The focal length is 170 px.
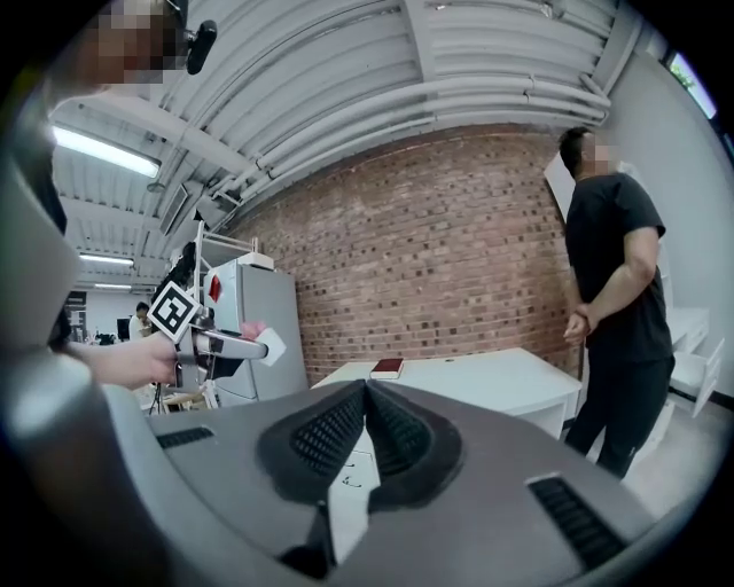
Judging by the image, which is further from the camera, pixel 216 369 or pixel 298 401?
pixel 216 369

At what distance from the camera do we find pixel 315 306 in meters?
1.394

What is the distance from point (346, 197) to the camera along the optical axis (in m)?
1.343

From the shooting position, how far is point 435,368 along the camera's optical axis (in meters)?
0.909

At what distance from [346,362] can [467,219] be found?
4.452ft

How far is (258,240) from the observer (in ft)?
5.577

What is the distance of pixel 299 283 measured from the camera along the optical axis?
57.46 inches

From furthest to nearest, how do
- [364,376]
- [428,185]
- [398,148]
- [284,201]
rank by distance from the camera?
1. [284,201]
2. [398,148]
3. [428,185]
4. [364,376]

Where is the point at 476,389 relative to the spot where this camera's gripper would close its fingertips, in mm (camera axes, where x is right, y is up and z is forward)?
(448, -336, 486)

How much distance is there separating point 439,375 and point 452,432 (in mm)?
905

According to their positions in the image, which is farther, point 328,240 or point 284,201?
point 284,201

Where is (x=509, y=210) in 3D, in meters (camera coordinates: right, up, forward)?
(0.973, 0.583, 0.931)

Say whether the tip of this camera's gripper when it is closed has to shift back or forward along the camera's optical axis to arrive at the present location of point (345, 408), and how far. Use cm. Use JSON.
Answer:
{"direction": "back", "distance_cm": 2.2}

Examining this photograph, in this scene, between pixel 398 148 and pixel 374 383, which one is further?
pixel 398 148

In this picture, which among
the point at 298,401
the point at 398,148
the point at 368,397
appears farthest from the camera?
the point at 398,148

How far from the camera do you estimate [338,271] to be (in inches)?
52.45

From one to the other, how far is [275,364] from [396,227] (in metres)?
1.296

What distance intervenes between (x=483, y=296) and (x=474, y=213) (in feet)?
1.859

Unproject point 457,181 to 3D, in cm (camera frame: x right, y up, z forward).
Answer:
(64.4, 82.8, 105.6)

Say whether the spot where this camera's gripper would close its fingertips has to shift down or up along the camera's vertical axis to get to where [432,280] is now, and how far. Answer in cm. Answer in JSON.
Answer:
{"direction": "up", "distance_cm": 14.7}

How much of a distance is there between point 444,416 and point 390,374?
888 millimetres

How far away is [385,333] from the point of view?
3.908ft

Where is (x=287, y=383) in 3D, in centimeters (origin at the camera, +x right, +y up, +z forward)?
(-61.2, -66.7, 114.2)

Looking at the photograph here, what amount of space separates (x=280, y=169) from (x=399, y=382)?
1.942 m

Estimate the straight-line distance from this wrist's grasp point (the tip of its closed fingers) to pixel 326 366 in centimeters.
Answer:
139.1

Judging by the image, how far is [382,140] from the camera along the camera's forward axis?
1.248 metres

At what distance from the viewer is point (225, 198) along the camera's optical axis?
1.538 m
